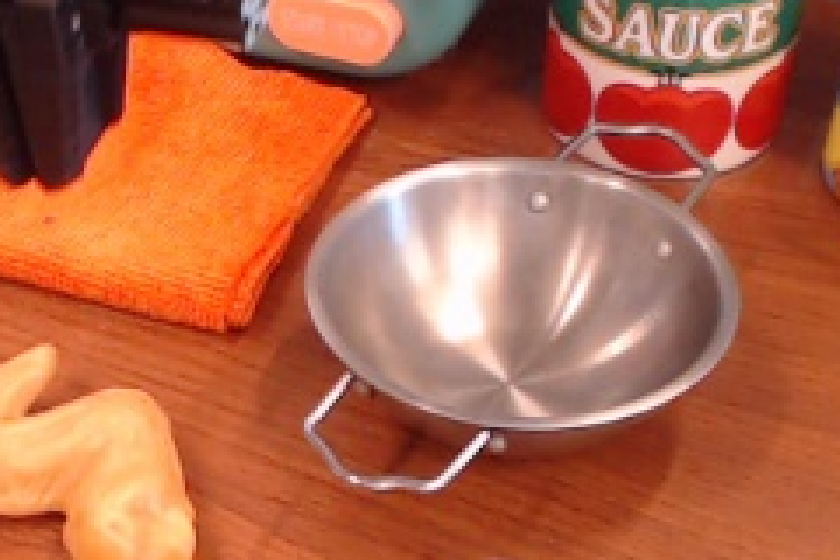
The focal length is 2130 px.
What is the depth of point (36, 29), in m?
0.41
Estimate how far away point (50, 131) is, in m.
0.43
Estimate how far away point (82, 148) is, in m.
0.43
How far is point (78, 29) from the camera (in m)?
0.41
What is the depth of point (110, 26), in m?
0.41
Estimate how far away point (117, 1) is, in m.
0.41
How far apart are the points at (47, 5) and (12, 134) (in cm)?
4.6
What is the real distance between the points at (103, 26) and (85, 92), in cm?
1.3
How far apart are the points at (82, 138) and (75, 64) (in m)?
0.02
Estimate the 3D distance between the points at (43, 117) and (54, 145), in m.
0.007
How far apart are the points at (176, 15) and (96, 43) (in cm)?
1.9
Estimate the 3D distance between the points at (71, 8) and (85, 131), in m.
0.03
